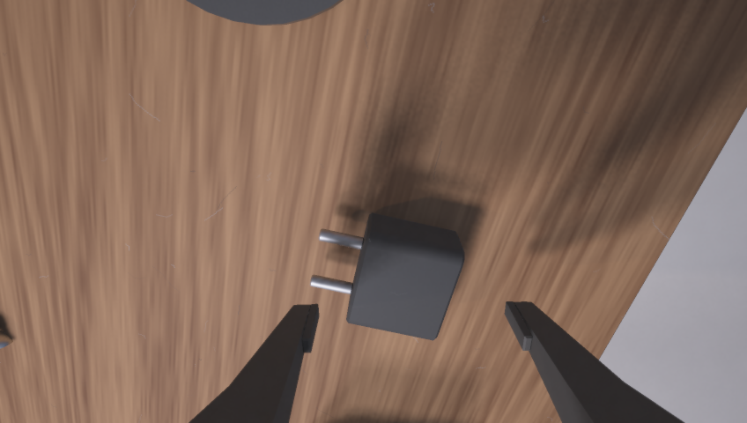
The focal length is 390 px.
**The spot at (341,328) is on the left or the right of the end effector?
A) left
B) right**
A

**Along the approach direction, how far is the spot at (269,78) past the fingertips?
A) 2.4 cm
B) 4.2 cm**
A

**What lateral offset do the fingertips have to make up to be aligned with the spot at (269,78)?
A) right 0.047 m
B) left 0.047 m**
B

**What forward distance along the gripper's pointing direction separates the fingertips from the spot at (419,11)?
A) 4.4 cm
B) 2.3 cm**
B

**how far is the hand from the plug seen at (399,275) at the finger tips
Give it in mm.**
12 mm

